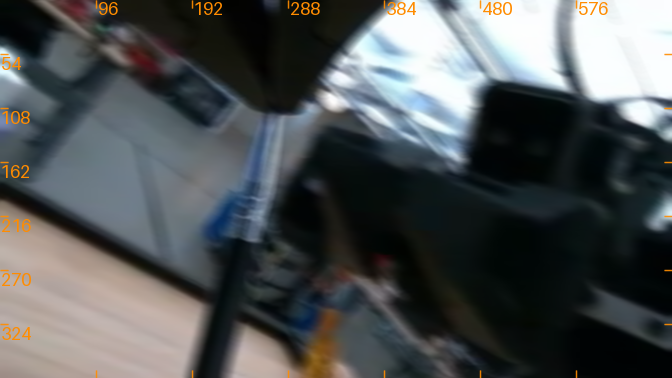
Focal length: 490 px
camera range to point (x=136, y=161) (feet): 14.6
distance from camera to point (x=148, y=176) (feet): 14.2
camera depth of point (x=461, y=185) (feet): 0.5
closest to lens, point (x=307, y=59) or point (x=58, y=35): point (x=307, y=59)
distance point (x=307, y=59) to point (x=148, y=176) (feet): 15.0
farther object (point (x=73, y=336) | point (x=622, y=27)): point (x=622, y=27)
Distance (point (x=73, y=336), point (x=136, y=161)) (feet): 14.3
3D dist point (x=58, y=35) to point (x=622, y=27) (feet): 14.1
